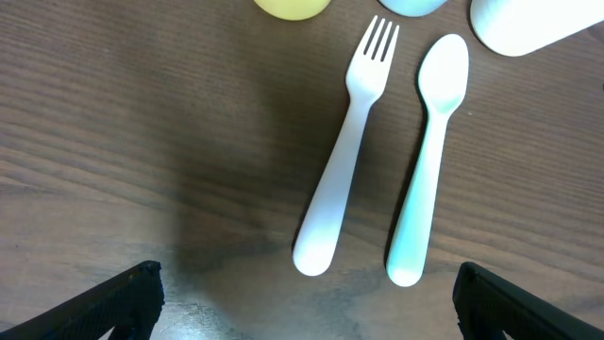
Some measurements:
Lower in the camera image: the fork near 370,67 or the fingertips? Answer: the fingertips
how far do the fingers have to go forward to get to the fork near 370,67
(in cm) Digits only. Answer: 13.1
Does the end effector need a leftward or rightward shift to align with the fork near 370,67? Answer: right
